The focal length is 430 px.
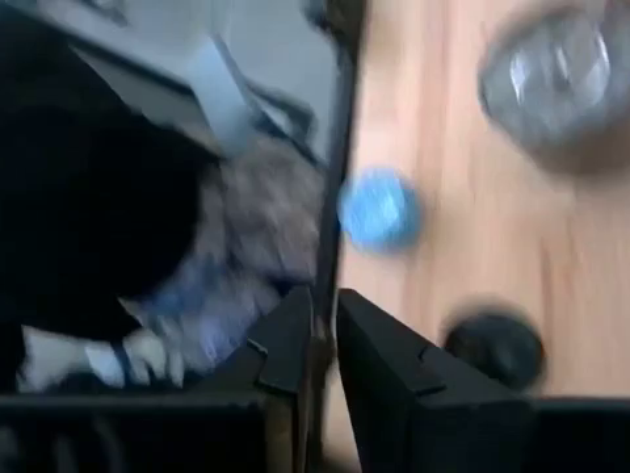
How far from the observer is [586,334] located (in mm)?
262

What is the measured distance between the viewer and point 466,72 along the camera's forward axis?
0.34 meters

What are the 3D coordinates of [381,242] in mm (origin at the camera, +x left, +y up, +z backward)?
(-51, -4, -334)

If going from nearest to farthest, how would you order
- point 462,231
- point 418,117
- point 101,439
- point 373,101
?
1. point 101,439
2. point 462,231
3. point 418,117
4. point 373,101

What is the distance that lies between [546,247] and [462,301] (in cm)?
6.6

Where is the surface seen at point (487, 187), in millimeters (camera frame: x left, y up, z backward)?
(-124, 36, -315)

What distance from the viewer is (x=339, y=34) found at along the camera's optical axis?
43.5 cm

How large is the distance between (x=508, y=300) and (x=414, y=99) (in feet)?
0.60

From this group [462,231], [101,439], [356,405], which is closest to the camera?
[101,439]

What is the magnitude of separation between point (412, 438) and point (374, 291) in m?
0.31

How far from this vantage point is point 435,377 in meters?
0.07

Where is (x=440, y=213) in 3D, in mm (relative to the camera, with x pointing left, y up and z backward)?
(-96, 18, -337)

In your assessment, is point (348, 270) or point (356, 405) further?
point (348, 270)

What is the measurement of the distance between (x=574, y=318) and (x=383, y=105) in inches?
9.06

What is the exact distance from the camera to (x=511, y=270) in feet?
0.97

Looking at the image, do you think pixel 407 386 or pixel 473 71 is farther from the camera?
pixel 473 71

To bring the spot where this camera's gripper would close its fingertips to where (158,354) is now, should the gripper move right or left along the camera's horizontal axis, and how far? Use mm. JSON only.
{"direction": "left", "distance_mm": 204}

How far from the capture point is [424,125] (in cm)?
35.9

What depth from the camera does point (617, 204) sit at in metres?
0.26

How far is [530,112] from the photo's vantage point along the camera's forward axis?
21.8 cm

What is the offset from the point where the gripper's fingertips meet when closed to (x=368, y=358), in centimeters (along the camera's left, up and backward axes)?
(-0.6, -0.5, 3.0)

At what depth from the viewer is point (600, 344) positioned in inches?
10.08

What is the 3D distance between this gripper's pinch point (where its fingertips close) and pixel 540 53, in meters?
0.18

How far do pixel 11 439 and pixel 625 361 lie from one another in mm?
296

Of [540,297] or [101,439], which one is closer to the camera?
[101,439]

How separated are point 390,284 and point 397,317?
0.089 feet

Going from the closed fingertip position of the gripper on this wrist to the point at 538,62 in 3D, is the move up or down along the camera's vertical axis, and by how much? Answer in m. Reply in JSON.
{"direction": "up", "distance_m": 0.103}
